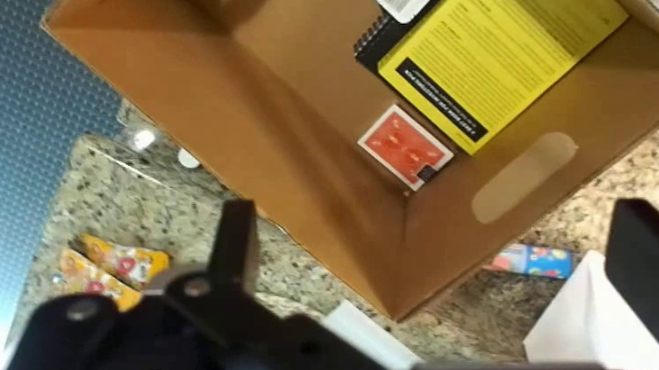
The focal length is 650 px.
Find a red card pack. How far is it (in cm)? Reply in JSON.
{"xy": [407, 147], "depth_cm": 74.7}
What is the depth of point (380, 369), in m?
0.089
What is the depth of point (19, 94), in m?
1.809
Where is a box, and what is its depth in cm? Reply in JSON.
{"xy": [292, 154], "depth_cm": 65.2}
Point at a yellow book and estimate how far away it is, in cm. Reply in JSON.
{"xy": [506, 35], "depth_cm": 65.3}
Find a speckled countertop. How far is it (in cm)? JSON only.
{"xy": [98, 198], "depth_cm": 74.2}
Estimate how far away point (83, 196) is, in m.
0.745
